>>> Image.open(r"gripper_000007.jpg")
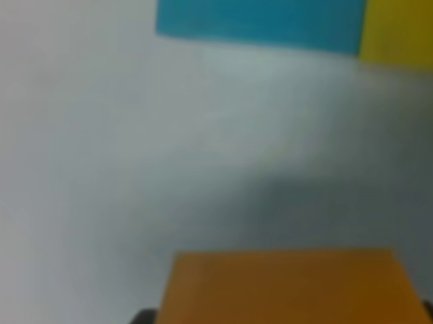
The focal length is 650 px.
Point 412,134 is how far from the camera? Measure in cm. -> 16.9
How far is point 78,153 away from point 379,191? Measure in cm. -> 8.4
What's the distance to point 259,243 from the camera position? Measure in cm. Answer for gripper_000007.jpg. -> 18.0
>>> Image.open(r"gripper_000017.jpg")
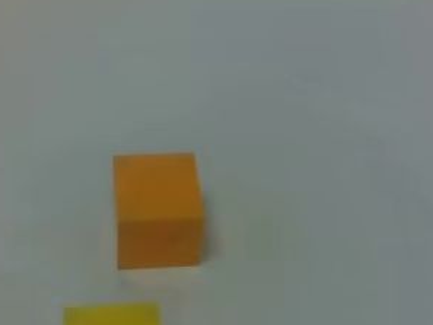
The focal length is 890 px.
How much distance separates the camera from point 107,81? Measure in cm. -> 52.4
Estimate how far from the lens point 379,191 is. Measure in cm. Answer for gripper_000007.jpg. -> 17.2
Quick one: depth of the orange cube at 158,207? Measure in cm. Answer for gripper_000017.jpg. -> 40.9
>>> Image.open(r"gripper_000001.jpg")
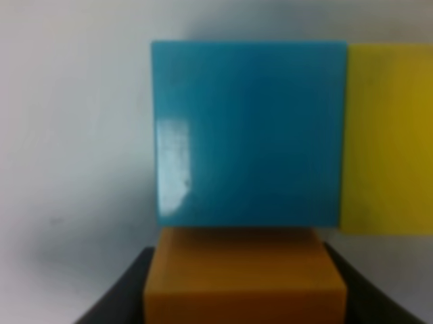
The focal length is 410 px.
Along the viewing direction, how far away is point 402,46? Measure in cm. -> 8.8
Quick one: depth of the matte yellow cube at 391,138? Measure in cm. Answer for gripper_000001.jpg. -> 9.1
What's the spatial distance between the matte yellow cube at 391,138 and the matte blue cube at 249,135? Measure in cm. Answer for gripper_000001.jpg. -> 3.1
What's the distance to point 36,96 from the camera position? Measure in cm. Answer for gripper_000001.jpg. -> 13.4
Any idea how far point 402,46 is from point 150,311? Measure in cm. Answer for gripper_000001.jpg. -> 7.9
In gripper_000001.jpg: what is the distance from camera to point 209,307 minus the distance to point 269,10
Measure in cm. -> -4.3
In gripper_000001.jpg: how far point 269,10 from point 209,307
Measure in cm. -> 9.4
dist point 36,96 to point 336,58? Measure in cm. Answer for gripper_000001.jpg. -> 9.5
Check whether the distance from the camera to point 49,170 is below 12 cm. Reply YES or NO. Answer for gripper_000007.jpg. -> NO
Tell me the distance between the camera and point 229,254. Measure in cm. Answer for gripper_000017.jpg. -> 44.6
